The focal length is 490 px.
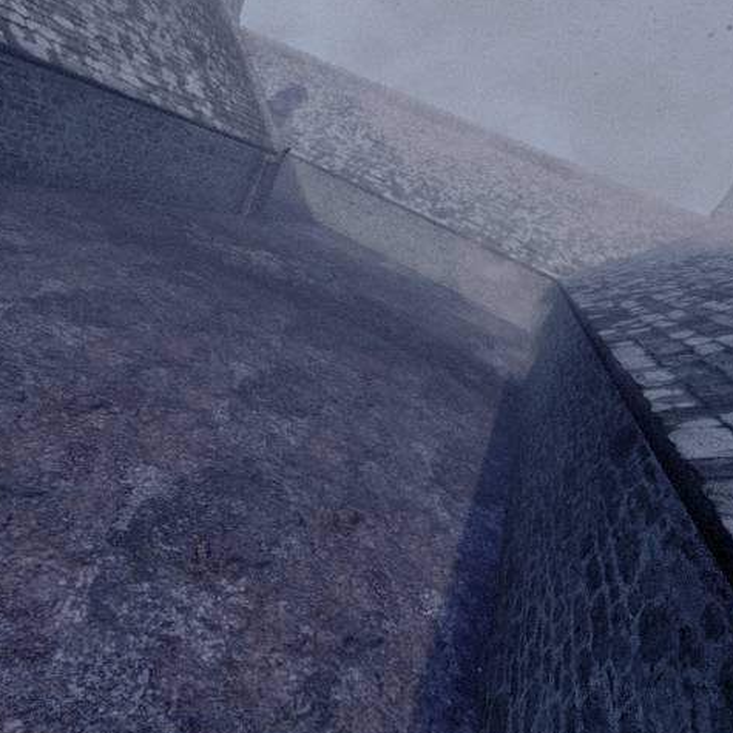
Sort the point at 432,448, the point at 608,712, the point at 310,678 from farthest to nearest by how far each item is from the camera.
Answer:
the point at 432,448
the point at 310,678
the point at 608,712

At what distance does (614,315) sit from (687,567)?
7119mm

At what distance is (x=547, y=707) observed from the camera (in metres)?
3.31

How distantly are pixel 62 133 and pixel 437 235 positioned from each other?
19.7m

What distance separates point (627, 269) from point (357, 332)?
466 inches

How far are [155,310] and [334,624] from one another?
20.7 ft

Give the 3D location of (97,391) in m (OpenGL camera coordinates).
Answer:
(-3.31, -0.30, -5.86)

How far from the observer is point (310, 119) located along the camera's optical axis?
30.8 metres

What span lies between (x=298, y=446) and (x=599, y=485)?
147 inches

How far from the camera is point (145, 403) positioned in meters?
6.07

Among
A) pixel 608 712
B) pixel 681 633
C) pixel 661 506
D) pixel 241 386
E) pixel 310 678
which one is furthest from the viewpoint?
pixel 241 386

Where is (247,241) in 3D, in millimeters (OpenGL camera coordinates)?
(-4118, 4292, -16634)

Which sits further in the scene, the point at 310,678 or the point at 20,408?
the point at 20,408

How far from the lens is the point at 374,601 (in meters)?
4.94

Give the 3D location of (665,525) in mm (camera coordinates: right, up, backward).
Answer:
(1842, -983, -3205)

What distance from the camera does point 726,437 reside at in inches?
125

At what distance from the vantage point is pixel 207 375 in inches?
291

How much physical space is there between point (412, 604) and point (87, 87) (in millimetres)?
13803

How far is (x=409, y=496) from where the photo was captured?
6.95 m

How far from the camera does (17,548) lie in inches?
146

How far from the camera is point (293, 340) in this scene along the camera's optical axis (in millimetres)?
10303

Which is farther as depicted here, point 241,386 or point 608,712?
point 241,386

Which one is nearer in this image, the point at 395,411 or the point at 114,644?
the point at 114,644
